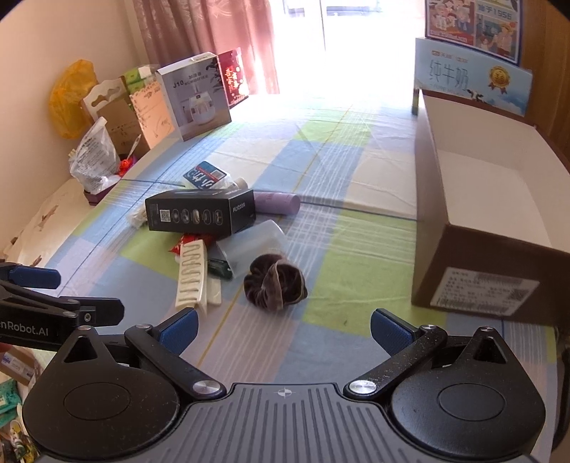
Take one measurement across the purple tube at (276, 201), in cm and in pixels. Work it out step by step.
Real span ~ 3.1 cm
Endpoints: (275, 215), (277, 192)
Apparent span = sqrt((277 - 275)**2 + (215 - 192)**2) = 23 px
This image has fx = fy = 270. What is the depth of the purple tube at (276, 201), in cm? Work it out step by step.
Depth = focal length * real span / apparent span = 270 * 3.1 / 23 = 36.4 cm
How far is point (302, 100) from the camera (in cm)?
64.7
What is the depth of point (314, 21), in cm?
116.8
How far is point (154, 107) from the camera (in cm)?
110.4
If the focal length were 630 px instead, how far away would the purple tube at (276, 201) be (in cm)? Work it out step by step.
Depth = focal length * real span / apparent span = 630 * 3.1 / 23 = 84.9 cm
